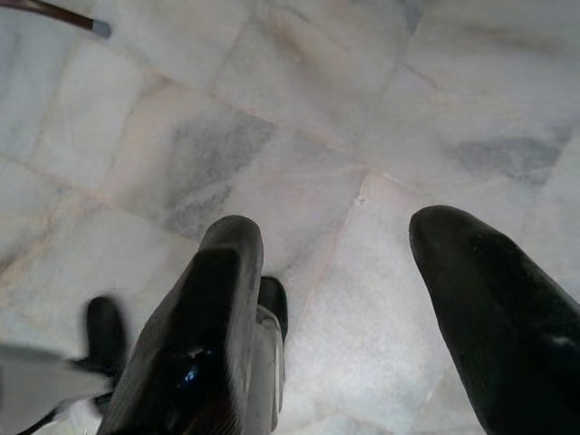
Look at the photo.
> Could you estimate how far point (148,325) is from the camera?
A: 63 millimetres
B: 29 millimetres
A
> Distance of point (107,55) from the lens?
A: 2352 millimetres
B: 1542 millimetres
C: 1011 millimetres
D: 662 millimetres
D
> distance from camera to point (64,148)?
A: 655 millimetres
B: 413 millimetres
A
> Please report the distance between the lens and point (403,400).
A: 323 millimetres
B: 174 millimetres
C: 599 millimetres
D: 1112 millimetres
C
> Tell me the distance between point (64,148) and point (107,55).
A: 88 millimetres
B: 186 millimetres
B
> Would you say point (138,247) sits under 1000 millimetres away from the camera?
A: No
B: Yes
B
